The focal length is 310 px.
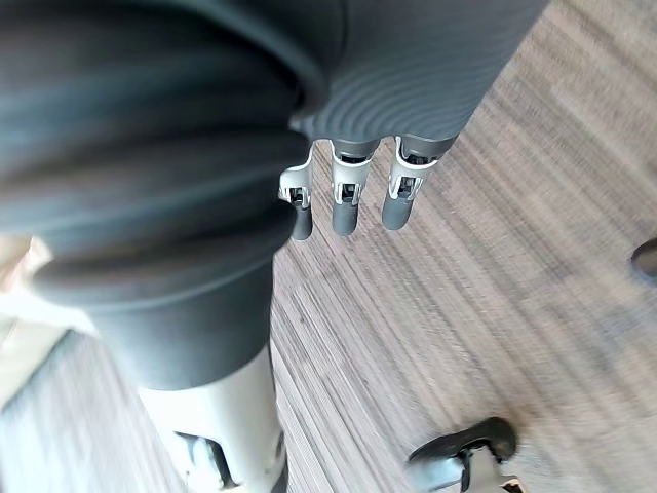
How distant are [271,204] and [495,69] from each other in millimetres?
71

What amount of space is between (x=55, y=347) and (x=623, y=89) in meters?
1.789

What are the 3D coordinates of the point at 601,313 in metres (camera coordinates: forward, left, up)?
(0.455, -0.416, -0.081)

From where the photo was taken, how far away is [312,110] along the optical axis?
7.0 cm

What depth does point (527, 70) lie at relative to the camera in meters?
0.494

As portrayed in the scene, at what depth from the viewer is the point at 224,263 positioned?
5.7cm

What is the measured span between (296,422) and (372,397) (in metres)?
0.199

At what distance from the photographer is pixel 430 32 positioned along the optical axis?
6.5 cm

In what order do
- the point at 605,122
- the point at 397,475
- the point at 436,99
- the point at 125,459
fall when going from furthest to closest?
the point at 125,459
the point at 397,475
the point at 605,122
the point at 436,99

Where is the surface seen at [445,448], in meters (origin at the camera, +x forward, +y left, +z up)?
(0.533, -0.214, -0.327)

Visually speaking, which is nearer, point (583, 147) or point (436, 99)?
point (436, 99)

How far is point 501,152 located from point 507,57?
518 mm

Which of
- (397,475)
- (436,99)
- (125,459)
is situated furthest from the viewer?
(125,459)

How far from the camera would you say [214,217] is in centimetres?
5.5

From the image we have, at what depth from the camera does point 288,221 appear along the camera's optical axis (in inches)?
2.74

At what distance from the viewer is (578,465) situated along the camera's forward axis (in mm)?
463

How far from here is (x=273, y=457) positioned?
0.271ft

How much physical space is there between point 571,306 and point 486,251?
145 mm

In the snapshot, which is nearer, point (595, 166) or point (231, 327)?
point (231, 327)

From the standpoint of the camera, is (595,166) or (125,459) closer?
(595,166)

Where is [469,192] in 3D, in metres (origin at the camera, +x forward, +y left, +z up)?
(0.536, -0.258, 0.115)

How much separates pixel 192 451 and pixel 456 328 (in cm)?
55.0

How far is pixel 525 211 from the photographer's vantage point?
1.633ft
